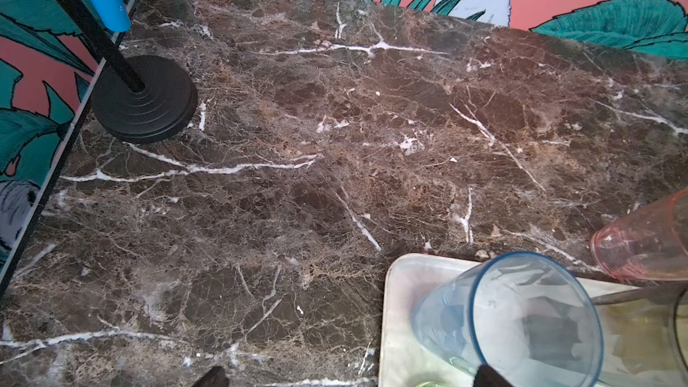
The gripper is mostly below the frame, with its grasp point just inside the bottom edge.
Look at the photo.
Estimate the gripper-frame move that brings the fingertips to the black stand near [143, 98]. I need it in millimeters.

Left: 239 mm / up: 75 mm / forward: 279 mm

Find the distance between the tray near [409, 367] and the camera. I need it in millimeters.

272 mm

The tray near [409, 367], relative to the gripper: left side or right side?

Right

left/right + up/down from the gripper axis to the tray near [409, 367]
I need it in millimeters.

Right: 62 mm / down: 153 mm

